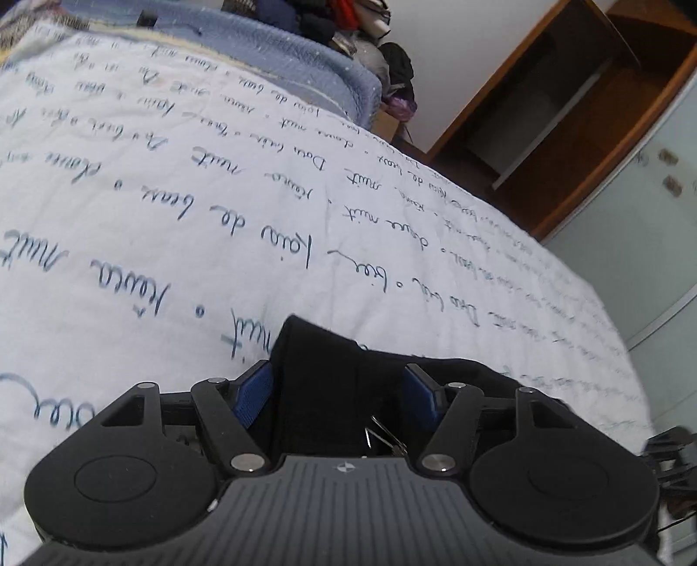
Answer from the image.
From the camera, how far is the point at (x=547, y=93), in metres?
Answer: I'd estimate 2.432 metres.
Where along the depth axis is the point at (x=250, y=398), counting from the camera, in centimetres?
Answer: 10.4 centimetres or so.
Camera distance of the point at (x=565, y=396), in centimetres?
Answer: 30.0 centimetres from the camera.
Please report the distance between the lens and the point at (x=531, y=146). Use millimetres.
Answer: About 2310 millimetres.
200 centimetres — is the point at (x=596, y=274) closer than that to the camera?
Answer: Yep.
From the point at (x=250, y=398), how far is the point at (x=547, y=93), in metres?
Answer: That's roughly 3.830 metres.
